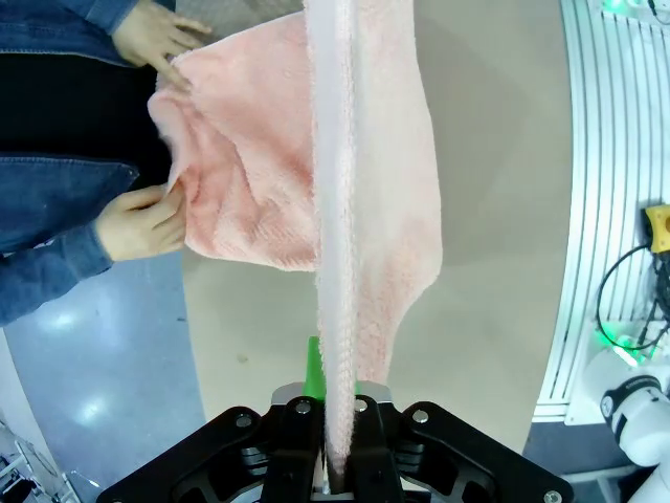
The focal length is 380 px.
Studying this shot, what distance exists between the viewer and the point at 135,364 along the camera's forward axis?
1884 mm

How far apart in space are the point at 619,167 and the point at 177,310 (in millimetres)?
1782

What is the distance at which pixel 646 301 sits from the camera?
1.875 ft

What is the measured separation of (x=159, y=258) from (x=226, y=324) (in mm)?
1236

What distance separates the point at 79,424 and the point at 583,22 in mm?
3424

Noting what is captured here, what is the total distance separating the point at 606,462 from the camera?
1464mm

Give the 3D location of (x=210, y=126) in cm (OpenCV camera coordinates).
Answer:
(-18.0, -19.2, 51.5)

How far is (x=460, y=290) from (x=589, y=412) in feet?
1.558

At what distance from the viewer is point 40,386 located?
2.276 metres

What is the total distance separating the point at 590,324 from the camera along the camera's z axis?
611 mm

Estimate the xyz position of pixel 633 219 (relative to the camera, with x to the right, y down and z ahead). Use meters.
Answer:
(0.559, -0.071, 0.551)

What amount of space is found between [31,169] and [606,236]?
34.60 inches

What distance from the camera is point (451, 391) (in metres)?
0.554

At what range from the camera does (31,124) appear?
1.026 ft

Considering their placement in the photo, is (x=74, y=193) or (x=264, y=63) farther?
(x=264, y=63)

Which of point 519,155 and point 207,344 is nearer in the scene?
point 519,155

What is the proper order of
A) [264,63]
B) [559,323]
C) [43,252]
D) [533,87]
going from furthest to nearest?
1. [559,323]
2. [264,63]
3. [533,87]
4. [43,252]

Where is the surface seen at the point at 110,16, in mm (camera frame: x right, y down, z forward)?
(-301, -324, 374)

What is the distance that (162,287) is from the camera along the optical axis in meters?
1.701

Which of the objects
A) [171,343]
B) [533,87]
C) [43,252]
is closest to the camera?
[43,252]

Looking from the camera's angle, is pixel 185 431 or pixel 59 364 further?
pixel 59 364

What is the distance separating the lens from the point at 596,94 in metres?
0.520

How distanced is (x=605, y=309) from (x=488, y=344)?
11.96 inches
